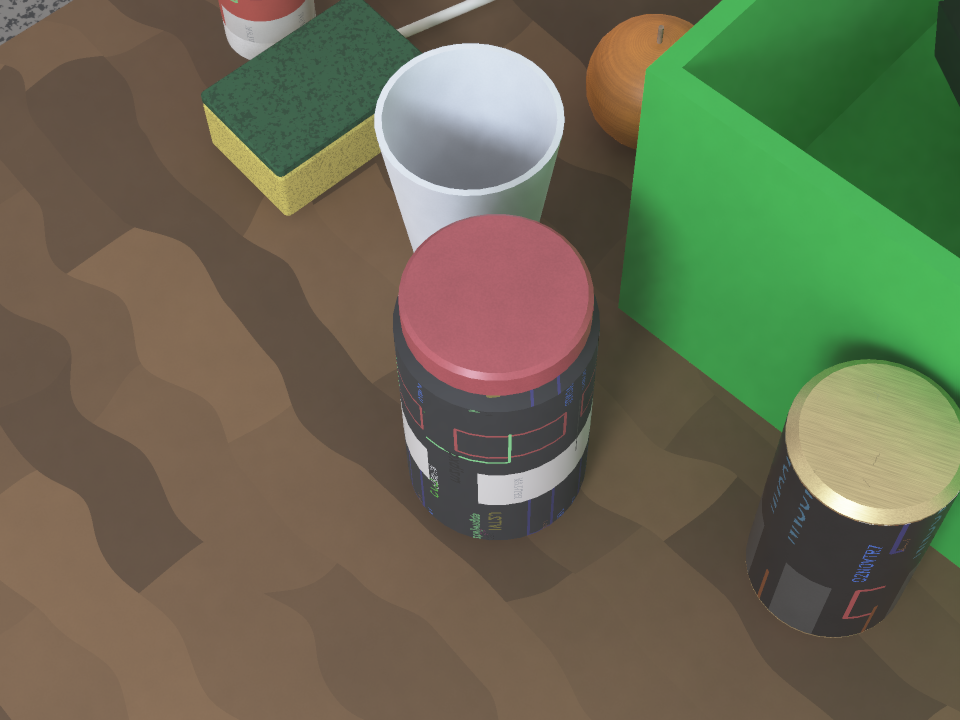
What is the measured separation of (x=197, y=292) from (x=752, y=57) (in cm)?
27.5

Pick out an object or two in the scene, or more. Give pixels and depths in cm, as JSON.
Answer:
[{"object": "sponge", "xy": [308, 103], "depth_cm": 78.1}, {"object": "jar", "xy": [496, 374], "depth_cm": 59.2}]

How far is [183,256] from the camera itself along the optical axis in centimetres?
78.6

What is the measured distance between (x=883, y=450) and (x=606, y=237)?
0.744ft

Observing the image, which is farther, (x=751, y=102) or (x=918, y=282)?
(x=751, y=102)

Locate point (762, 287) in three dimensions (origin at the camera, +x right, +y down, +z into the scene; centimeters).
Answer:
(11.1, -2.9, 66.7)

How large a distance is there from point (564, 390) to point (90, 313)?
265mm

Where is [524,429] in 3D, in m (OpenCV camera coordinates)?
(0.016, 0.026, 0.621)

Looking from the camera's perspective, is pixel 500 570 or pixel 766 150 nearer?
pixel 766 150

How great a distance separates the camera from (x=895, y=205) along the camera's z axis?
0.792 meters

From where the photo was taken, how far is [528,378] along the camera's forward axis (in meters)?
0.595

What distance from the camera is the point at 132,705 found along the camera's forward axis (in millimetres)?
681

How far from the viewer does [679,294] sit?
0.720 meters

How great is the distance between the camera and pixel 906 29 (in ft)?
2.671

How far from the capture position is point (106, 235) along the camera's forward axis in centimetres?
79.2

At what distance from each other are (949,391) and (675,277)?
0.136m

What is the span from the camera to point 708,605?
69.9 centimetres

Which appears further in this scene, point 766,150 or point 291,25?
point 291,25
